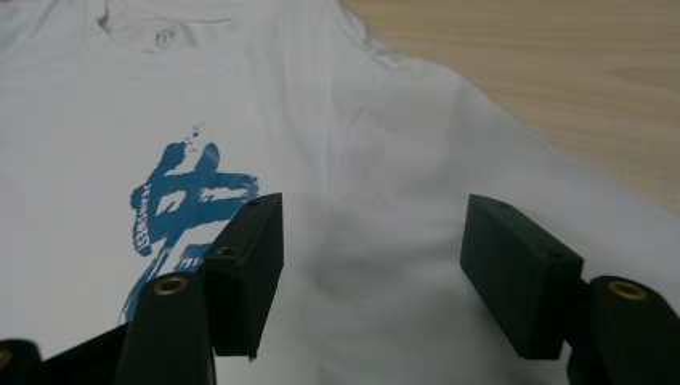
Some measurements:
Distance of pixel (x=111, y=268) from the lens in inches?
=> 5.7 inches.
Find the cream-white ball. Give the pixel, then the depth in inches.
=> Cream-white ball not found.
Is it pixel (x=201, y=149) or the fabric @ (x=377, y=241) that's farther from the camera?
=> Pixel (x=201, y=149).
